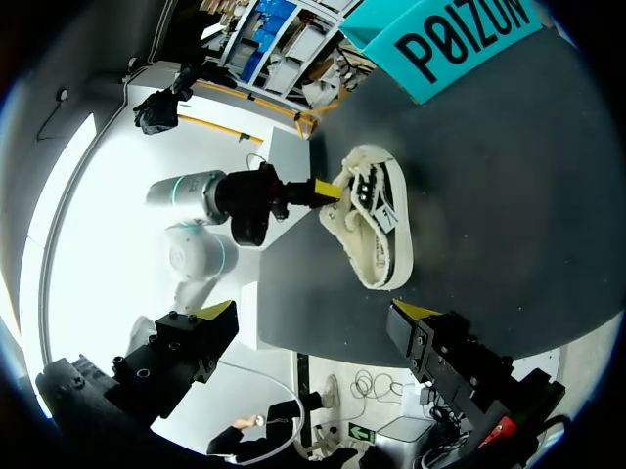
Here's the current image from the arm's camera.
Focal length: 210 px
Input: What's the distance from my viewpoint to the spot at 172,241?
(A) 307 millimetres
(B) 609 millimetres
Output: (A) 307 millimetres
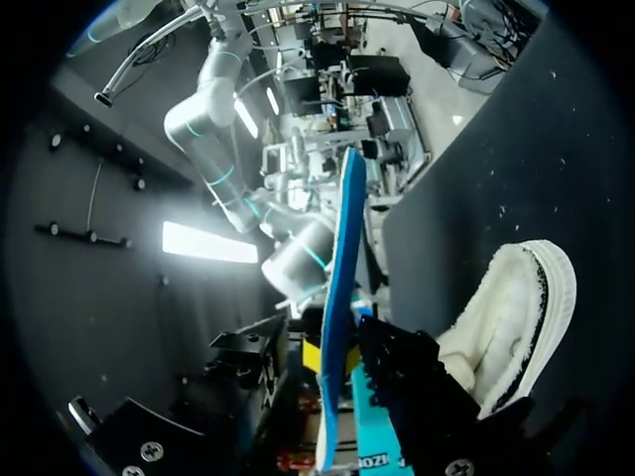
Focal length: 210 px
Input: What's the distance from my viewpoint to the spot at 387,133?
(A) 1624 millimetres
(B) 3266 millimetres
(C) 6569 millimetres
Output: (A) 1624 millimetres
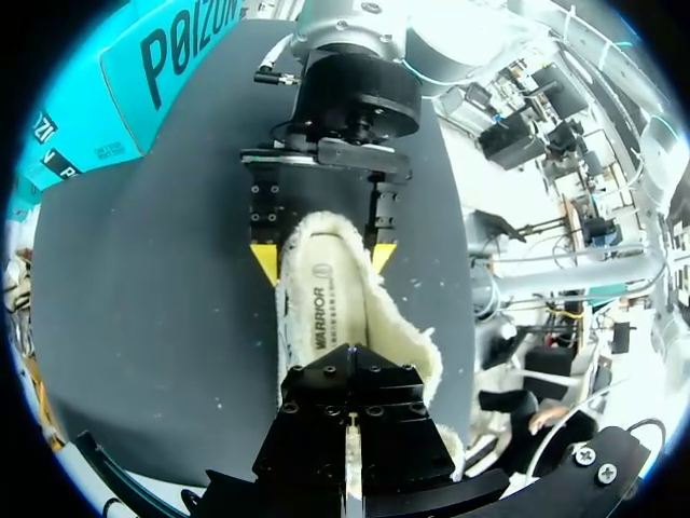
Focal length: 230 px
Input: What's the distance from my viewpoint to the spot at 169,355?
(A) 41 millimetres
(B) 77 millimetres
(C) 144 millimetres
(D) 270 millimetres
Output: (C) 144 millimetres
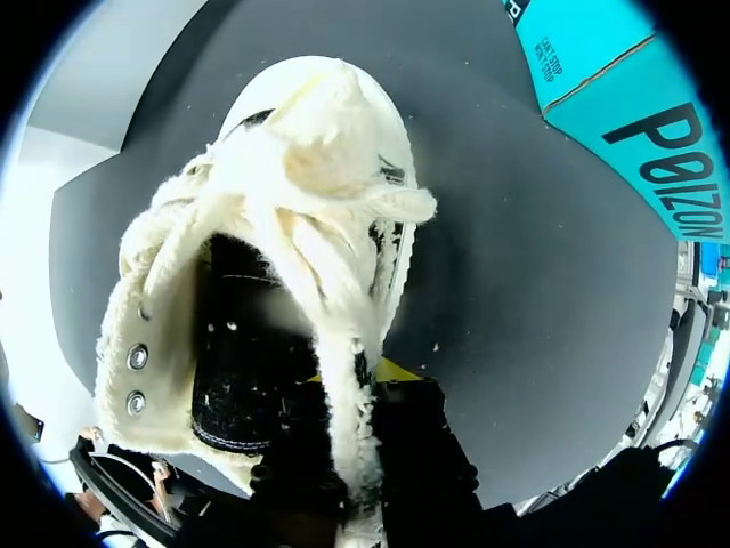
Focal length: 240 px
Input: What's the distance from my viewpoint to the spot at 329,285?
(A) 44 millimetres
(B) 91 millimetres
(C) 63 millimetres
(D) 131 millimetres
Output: (C) 63 millimetres
